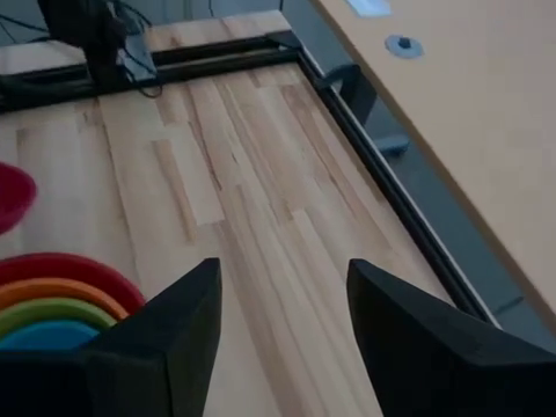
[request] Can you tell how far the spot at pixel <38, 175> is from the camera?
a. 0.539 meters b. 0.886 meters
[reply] a
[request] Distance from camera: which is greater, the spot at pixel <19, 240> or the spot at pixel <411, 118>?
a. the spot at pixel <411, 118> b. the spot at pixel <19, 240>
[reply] a
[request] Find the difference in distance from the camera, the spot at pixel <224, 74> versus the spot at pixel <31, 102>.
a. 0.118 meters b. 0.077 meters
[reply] a
